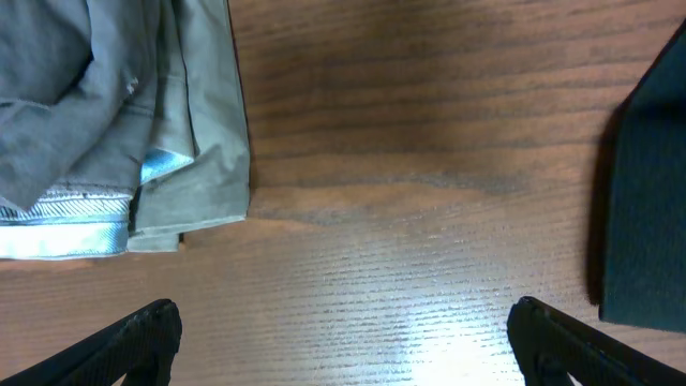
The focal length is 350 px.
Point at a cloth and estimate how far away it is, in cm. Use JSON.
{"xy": [644, 298], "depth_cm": 16.0}
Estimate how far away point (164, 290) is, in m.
0.198
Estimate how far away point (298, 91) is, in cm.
18.0
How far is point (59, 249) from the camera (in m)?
0.159
